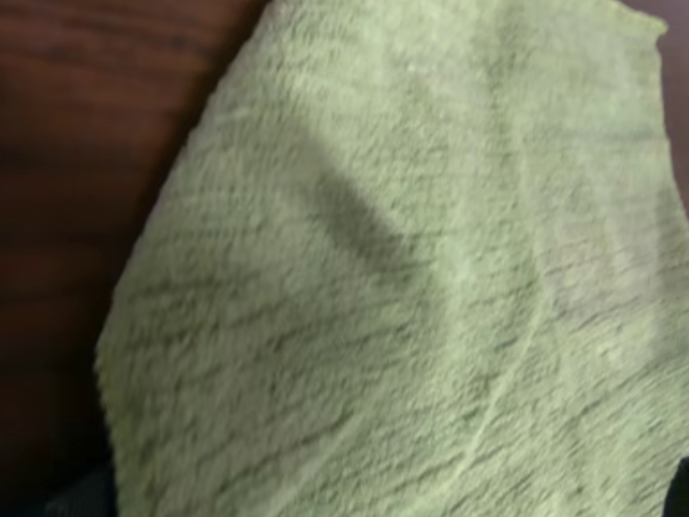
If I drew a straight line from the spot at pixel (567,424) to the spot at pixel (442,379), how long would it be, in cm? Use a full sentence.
Measured point to point, the spot at pixel (567,424) and the spot at pixel (442,379) are 7.3 centimeters apart.
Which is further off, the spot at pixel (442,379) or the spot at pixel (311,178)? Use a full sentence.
In this photo, of the spot at pixel (442,379) and the spot at pixel (311,178), the more distant one is the spot at pixel (442,379).
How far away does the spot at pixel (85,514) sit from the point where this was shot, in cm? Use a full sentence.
The camera is separated from the spot at pixel (85,514) by 8.4 centimeters.
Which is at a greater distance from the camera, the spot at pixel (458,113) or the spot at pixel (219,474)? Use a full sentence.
Comparing the spot at pixel (458,113) with the spot at pixel (219,474), the object at greater depth is the spot at pixel (458,113).
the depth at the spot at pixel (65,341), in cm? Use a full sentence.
The distance from the camera to the spot at pixel (65,341) comes out to 10.1 centimeters.
